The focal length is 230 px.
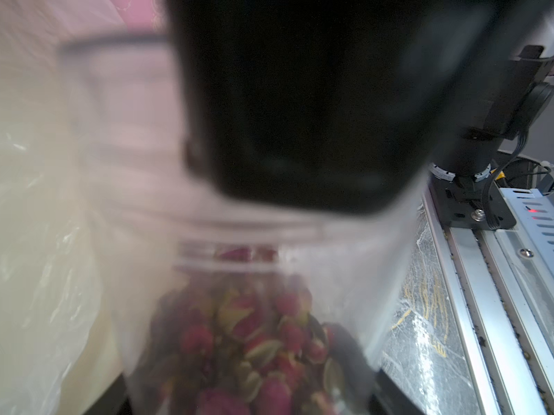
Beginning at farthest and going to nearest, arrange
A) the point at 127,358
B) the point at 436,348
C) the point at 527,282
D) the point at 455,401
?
the point at 527,282
the point at 436,348
the point at 455,401
the point at 127,358

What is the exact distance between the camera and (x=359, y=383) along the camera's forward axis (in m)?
0.07

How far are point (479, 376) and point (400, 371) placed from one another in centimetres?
6.0

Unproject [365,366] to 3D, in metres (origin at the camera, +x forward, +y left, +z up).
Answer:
(0.074, -0.026, -0.045)

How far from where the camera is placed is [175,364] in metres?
0.08

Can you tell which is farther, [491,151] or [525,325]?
[491,151]

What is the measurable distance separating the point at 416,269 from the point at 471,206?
0.377 ft

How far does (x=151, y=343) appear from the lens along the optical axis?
143mm

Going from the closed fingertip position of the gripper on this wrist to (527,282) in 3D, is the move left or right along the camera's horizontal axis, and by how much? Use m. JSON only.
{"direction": "right", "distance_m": 0.255}

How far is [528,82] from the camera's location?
0.778 feet

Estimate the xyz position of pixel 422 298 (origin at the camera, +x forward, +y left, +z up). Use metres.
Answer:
(0.256, -0.145, -0.086)

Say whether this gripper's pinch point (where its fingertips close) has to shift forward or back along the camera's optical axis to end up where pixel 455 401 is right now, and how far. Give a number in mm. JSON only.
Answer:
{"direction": "forward", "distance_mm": 107}

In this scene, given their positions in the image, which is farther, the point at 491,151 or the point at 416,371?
the point at 491,151

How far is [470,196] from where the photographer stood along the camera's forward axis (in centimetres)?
31.9

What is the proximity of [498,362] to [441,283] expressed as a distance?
0.07 metres

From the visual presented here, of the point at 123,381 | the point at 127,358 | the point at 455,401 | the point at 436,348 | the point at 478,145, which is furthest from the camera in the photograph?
the point at 478,145

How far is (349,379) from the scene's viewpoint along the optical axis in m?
0.08

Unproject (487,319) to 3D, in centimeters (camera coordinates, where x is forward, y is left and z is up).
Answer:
(24.2, -19.3, -9.8)

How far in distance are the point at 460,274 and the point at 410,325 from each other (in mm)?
89

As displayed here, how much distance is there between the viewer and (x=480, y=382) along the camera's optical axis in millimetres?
210

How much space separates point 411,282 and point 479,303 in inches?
2.25

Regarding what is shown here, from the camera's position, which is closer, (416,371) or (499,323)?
(416,371)

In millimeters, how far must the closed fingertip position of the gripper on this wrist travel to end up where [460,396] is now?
209

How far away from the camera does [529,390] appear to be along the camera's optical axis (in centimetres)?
20.6

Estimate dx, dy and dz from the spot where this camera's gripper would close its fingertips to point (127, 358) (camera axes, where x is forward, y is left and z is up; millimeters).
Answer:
(39, 81, -37)

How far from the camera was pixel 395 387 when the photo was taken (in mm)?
68

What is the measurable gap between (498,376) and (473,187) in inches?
8.00
